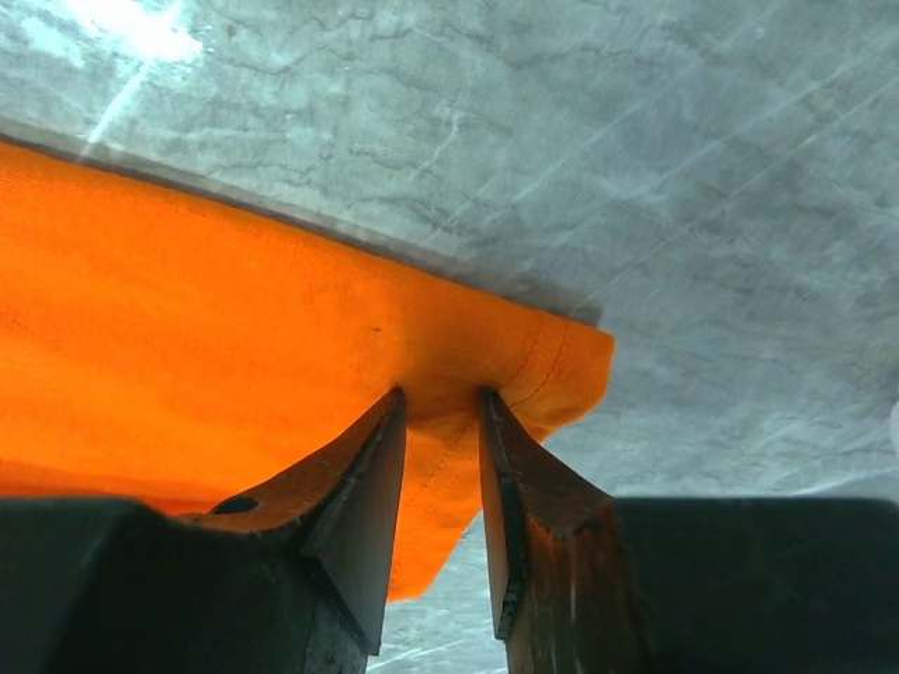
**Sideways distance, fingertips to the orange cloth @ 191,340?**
Left by 5.9 centimeters

